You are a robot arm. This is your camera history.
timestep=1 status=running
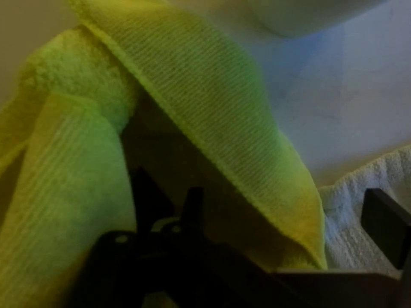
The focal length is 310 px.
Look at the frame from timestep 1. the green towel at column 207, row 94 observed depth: 12.9 cm.
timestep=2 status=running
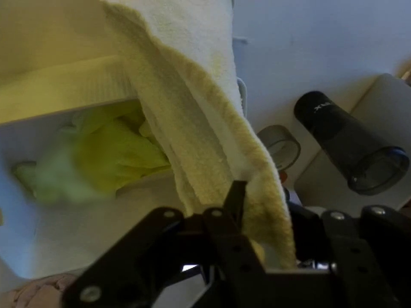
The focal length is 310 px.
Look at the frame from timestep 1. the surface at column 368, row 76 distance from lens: 18.0 cm.
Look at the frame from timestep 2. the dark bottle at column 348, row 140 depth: 50.5 cm.
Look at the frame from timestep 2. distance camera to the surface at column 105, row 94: 35.8 cm.
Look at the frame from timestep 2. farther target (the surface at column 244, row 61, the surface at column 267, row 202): The surface at column 244, row 61.
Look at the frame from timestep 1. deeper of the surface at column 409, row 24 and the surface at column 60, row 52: The surface at column 409, row 24.
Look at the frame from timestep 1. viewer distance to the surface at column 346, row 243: 18.3 cm.
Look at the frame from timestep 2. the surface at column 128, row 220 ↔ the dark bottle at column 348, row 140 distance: 39.9 cm.
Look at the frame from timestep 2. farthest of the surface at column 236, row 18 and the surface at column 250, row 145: The surface at column 236, row 18.
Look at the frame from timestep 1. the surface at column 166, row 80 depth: 12.6 cm.
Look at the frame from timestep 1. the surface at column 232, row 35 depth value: 17.8 cm.
